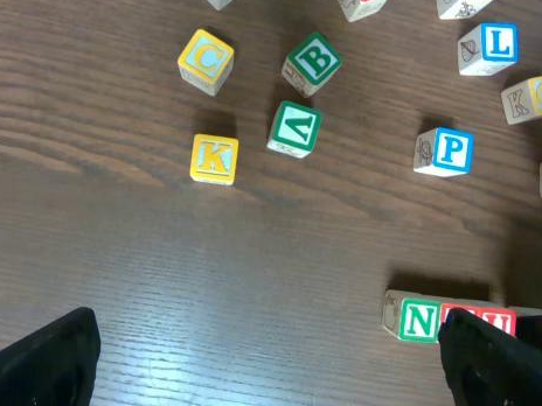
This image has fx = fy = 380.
how wide the yellow-topped cube at [215, 148] is? (Unit: inches)
Answer:
1.2 in
If I'm looking through this camera, how far away is the block at [206, 60]? (Unit: inches)
Answer:
10.3 in
